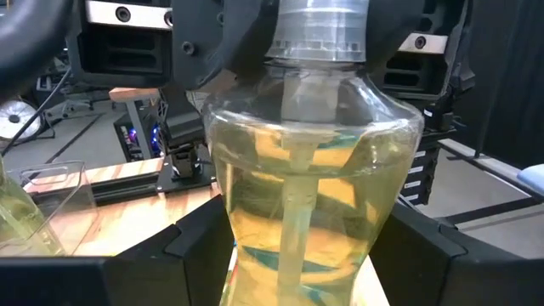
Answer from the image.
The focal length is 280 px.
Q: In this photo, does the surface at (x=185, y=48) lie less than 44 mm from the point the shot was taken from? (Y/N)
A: N
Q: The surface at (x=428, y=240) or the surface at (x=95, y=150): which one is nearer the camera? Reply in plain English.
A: Should be the surface at (x=428, y=240).
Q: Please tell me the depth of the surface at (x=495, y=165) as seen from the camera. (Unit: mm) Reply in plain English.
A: 1968 mm or so.
